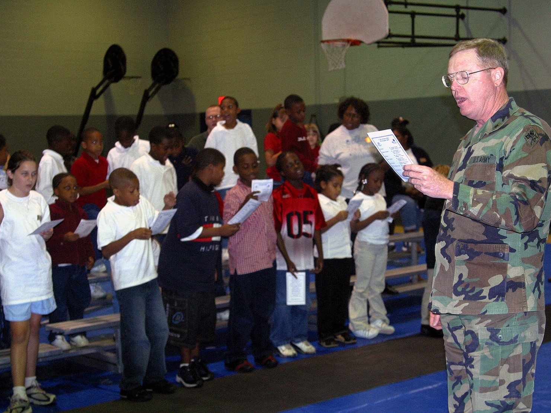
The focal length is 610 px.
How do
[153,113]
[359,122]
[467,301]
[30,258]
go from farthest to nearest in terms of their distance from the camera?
[153,113] > [359,122] > [30,258] > [467,301]

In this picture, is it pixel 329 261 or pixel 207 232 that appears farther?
pixel 329 261

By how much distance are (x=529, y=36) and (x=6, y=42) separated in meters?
10.0

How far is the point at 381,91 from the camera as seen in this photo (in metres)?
11.7

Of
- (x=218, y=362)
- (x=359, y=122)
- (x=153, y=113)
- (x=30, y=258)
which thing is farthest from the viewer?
(x=153, y=113)

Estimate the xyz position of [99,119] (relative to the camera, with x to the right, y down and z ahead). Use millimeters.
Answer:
(-4136, -2042, 14254)

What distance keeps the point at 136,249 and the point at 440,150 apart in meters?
8.05

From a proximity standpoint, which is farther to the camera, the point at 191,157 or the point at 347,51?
the point at 347,51

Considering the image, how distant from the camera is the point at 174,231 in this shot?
4.34 m

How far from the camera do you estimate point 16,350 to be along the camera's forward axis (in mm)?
3827

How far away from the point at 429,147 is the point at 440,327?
913cm

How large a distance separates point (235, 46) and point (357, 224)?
32.5 ft

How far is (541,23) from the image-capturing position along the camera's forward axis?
9545 mm

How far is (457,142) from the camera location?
35.3 feet

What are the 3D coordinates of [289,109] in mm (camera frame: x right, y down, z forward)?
(146, -1028, 6483)

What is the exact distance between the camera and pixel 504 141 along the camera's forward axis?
7.03 feet

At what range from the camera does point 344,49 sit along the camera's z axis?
8.91 meters

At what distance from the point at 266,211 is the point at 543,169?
290cm

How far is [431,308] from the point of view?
91.3 inches

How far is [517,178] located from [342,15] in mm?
6907

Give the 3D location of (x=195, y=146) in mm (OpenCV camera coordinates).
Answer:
(-962, -718, 7305)

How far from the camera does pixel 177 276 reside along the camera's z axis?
432 centimetres

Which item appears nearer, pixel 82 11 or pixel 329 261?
pixel 329 261
